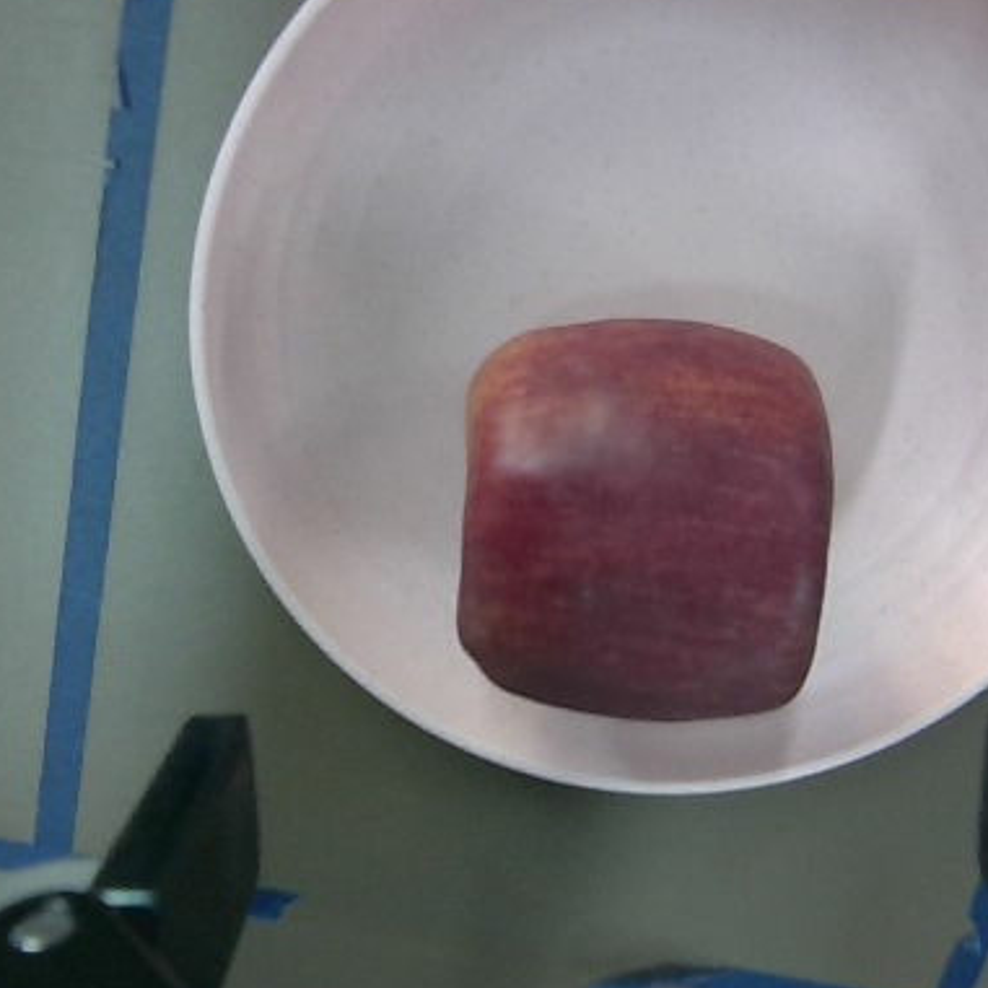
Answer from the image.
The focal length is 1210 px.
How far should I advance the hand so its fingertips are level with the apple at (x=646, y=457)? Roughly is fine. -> About 5 cm
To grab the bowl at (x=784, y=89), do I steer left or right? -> Right
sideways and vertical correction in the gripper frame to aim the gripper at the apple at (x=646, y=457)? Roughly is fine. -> Right: 1 cm / up: 3 cm
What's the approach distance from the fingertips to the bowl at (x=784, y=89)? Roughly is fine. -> About 11 cm
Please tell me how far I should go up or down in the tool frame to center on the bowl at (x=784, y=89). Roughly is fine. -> Up: 9 cm
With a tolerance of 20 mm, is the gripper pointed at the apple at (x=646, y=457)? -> No
